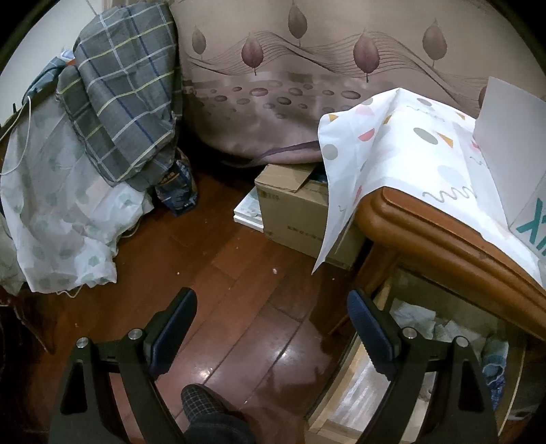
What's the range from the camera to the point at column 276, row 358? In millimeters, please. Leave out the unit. 473
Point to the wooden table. column 444, row 236
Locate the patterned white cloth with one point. column 406, row 150
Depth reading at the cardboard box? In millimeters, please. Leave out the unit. 502
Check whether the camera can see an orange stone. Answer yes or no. No
